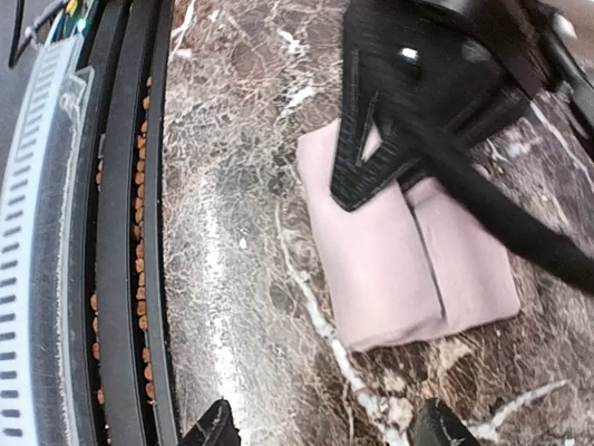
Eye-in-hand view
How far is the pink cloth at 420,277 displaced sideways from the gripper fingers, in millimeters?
Right by 36 millimeters
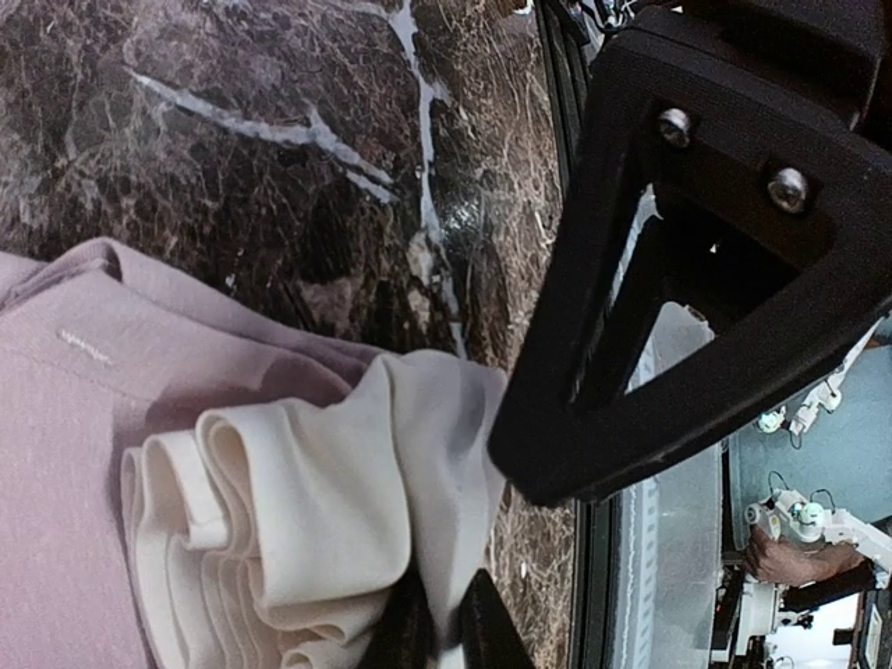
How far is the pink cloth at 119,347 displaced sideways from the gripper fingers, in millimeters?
Left by 48 millimeters
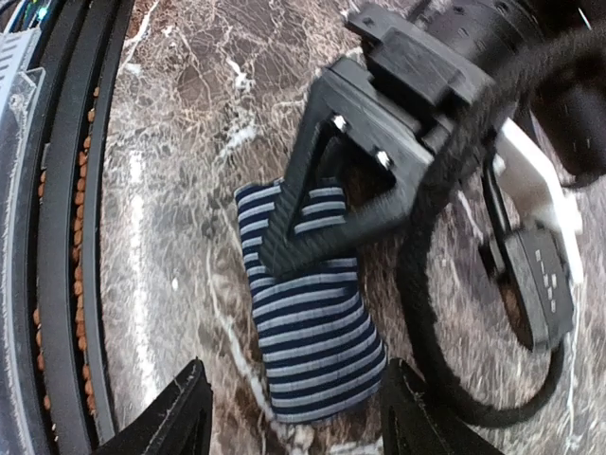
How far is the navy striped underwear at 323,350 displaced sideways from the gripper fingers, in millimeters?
Right by 11 millimeters
